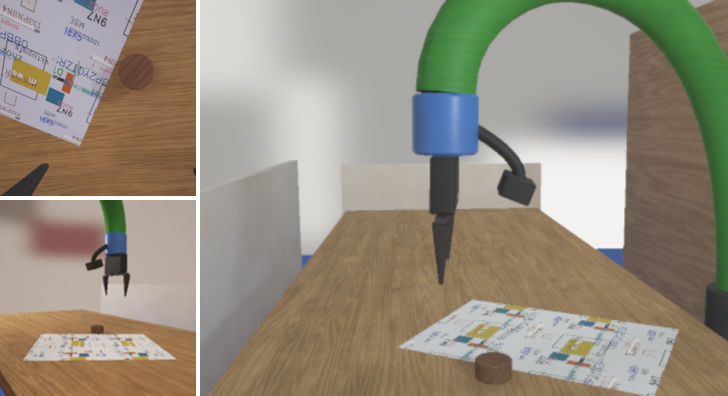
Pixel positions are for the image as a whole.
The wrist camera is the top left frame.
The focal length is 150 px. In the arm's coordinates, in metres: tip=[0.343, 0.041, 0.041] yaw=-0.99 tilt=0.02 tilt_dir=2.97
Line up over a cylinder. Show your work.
Cylinder: pixel (136, 71)
Spot straight below the gripper: (122, 109)
Error right in the picture ≈ 0.013 m
Error up in the picture ≈ 0.053 m
Picture right, in the arm's axes = (cos(yaw), sin(yaw)) = (cos(-0.99), sin(-0.99)) = (0.549, -0.836)
Picture up, in the arm's axes = (-sin(yaw), cos(yaw)) = (0.836, 0.549)
Move = error right × picture right + error up × picture up = 0.013 × (0.549, -0.836) + 0.053 × (0.836, 0.549) = (0.051, 0.018) m
New position = tip + move = (0.343, 0.041) + (0.051, 0.018) = (0.394, 0.059) m
Length of the move = √(0.051² + 0.018²) = 0.054 m
Already lined up (within 0.02 m)? 0.054 ≥ 0.02, so no
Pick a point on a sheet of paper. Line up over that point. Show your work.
Sheet of paper: pixel (34, 42)
Spot straight below the gripper: (122, 109)
Error right in the picture ≈ -0.108 m
Error up in the picture ≈ 0.083 m
Picture right, in the arm's axes = (cos(yaw), sin(yaw)) = (cos(-0.99), sin(-0.99)) = (0.549, -0.836)
Picture up, in the arm's axes = (-sin(yaw), cos(yaw)) = (0.836, 0.549)
Move = error right × picture right + error up × picture up = -0.108 × (0.549, -0.836) + 0.083 × (0.836, 0.549) = (0.010, 0.136) m
New position = tip + move = (0.343, 0.041) + (0.010, 0.136) = (0.353, 0.177) m
Length of the move = √(0.010² + 0.136²) = 0.136 m
Already lined up (within 0.02 m)? 0.136 ≥ 0.02, so no
